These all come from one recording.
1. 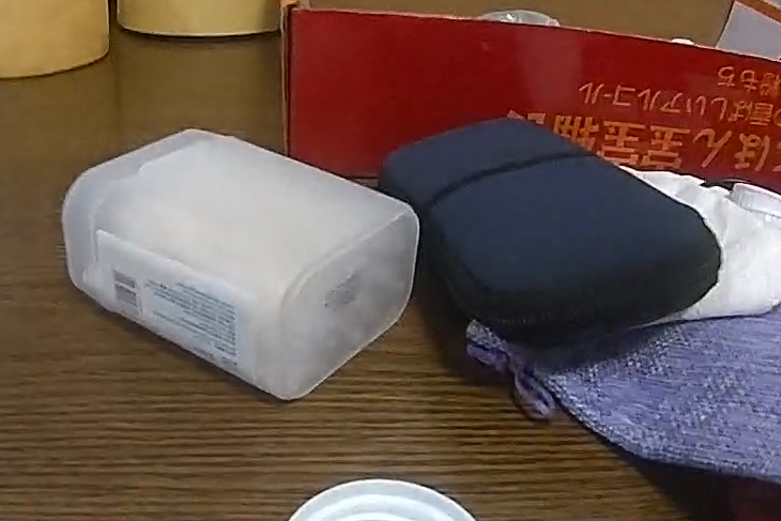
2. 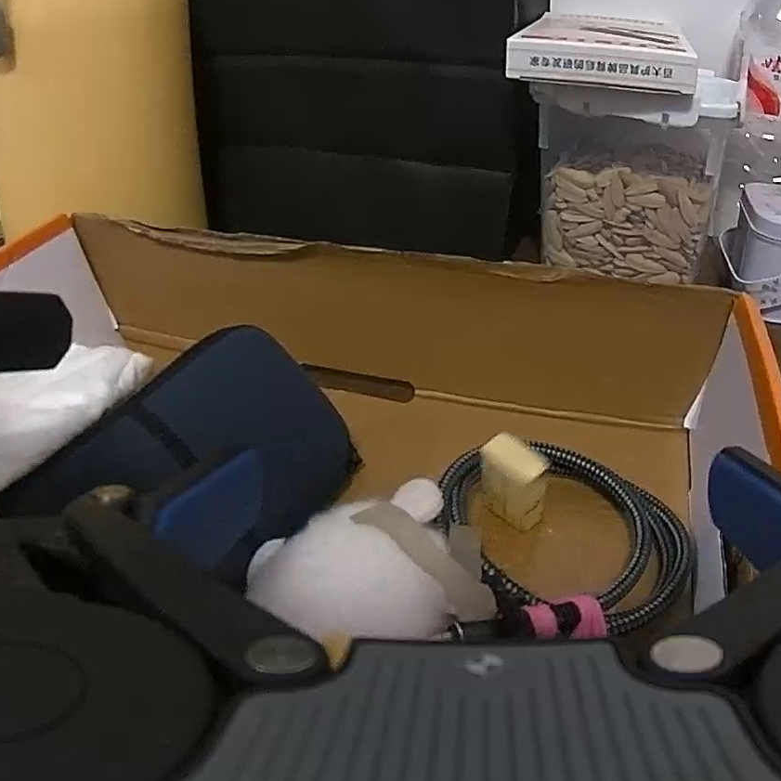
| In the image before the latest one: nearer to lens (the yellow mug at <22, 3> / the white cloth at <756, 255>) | the white cloth |
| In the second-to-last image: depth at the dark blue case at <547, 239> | 20cm |
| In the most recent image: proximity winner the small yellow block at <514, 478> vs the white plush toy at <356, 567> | the white plush toy |
